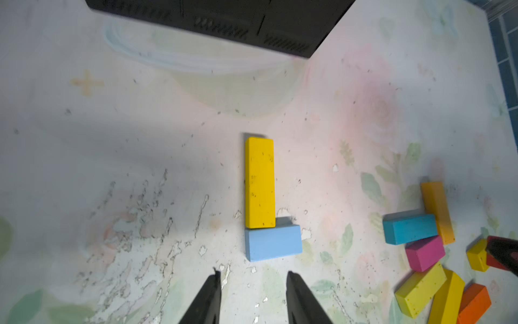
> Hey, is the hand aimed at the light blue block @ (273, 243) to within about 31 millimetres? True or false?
false
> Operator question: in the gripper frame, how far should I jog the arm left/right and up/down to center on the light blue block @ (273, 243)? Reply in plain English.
It's 19 millimetres to the right and 59 millimetres down in the gripper's frame.
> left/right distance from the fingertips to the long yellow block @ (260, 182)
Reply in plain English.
Should be 6 millimetres to the right.
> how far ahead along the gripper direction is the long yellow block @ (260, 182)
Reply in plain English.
103 millimetres from the fingertips.
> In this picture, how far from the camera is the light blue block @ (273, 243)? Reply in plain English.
I'd estimate 186 millimetres.
